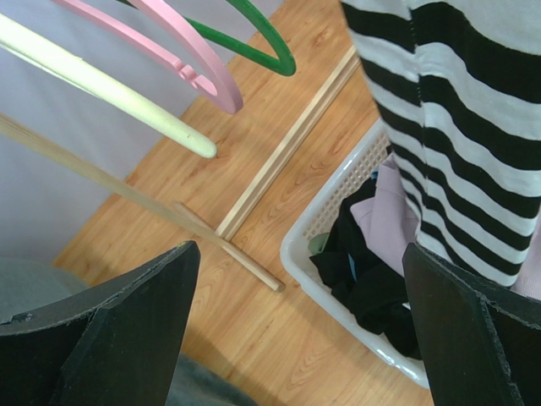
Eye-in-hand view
The camera is separated from the spot at (275, 296) by 57.7 centimetres.
Looking through the camera, the spot at (483, 350) is about 7.9 centimetres away.
The camera is separated from the spot at (7, 72) by 56.5 centimetres.
Weighing the spot at (87, 336) against the spot at (276, 185) for camera distance, the nearer is the spot at (87, 336).
